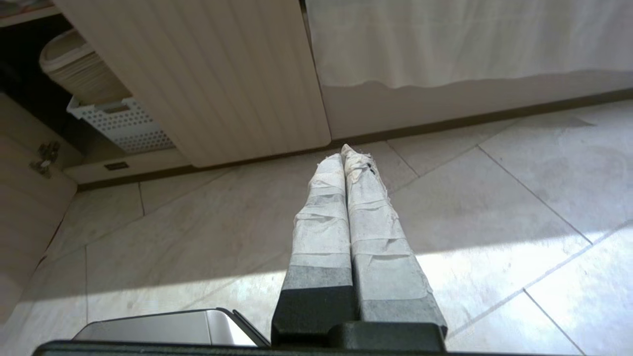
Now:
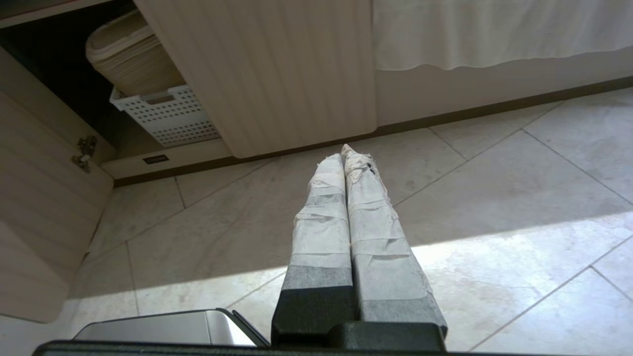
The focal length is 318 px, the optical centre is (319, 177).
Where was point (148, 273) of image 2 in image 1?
[102, 278]
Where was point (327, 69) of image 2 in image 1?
[271, 85]
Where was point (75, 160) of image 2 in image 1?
[34, 166]
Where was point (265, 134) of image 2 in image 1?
[219, 145]
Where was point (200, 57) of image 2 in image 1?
[142, 71]
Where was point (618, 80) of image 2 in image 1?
[574, 100]
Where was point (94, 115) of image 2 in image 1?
[63, 119]
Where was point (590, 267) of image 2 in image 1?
[523, 291]
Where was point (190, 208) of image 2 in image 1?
[149, 215]
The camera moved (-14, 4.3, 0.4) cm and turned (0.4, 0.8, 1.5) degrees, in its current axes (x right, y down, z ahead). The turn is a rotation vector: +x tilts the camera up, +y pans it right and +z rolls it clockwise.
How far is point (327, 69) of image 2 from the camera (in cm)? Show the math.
Match in image 1: (271, 85)
Lens distortion: small
Corrected for the turn = (271, 85) rotated by (-0.4, -0.8, -1.5) degrees = (264, 89)
Shift in x = 264 - 327 = -63 px
Pixels from centre = 264 - 319 = -55 px
Depth = (focal length * move right - pixels from centre * move ahead) / shift = (318 * (-14) - (-55) * 0.4) / (-63) = (-4452 - (-22)) / (-63) = -4430 / (-63) = 70.3 cm
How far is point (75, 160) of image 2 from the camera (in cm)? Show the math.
Match in image 1: (34, 166)
Lens distortion: too large to triangulate
Estimated depth: about 84.9 cm
